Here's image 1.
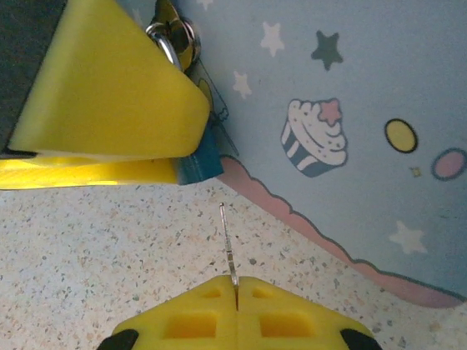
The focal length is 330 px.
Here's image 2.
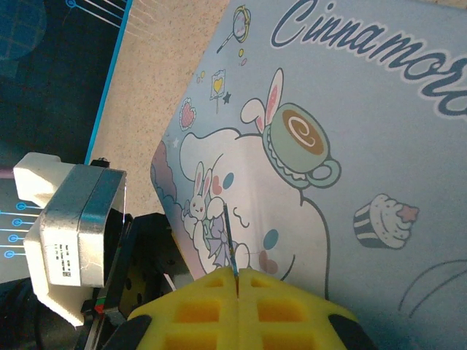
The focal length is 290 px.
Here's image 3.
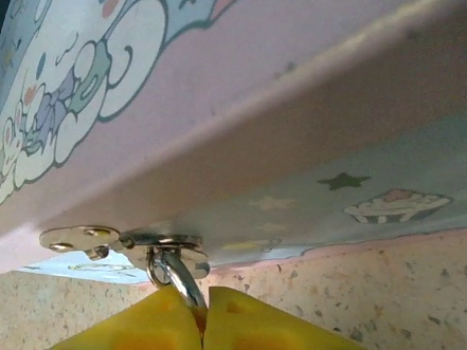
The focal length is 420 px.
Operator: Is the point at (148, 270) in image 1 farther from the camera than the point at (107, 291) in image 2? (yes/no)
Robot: yes
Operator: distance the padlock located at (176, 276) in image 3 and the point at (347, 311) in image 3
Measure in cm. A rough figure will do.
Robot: about 5cm
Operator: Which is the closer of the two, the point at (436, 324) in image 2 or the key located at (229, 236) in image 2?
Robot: the point at (436, 324) in image 2
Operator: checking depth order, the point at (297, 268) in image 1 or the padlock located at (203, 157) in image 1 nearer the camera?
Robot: the padlock located at (203, 157) in image 1
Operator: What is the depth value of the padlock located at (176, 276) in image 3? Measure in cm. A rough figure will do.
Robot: about 9cm
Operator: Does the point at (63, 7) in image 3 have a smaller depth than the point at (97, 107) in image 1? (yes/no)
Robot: no
